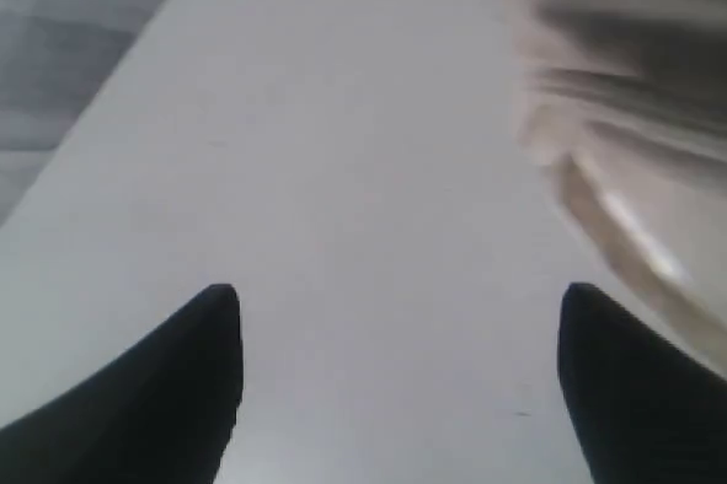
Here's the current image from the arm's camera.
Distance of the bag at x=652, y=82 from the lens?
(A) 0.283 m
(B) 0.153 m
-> (A) 0.283 m
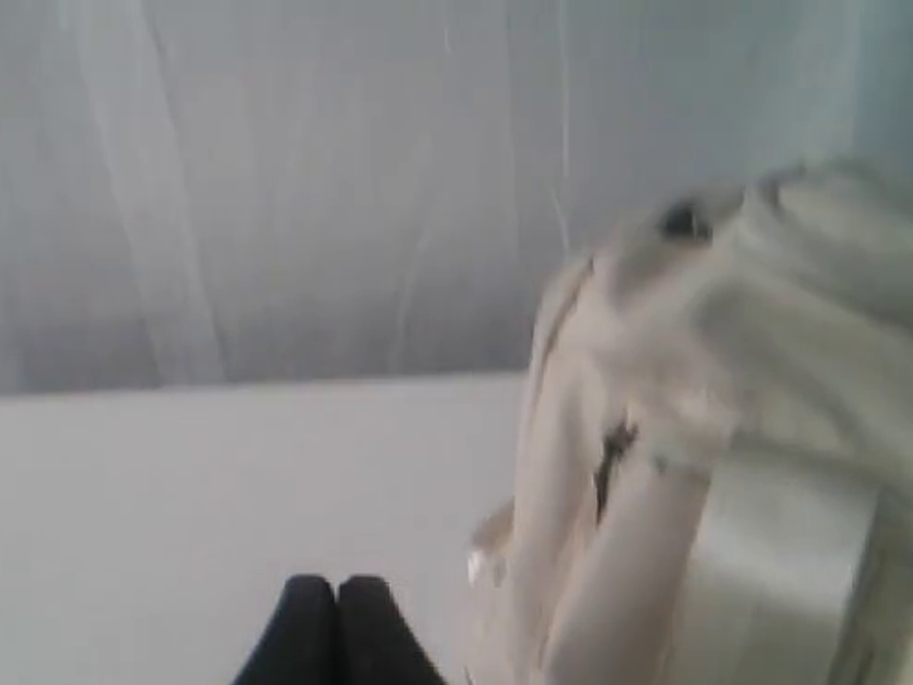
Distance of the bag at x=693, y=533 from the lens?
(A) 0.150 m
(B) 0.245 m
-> (B) 0.245 m
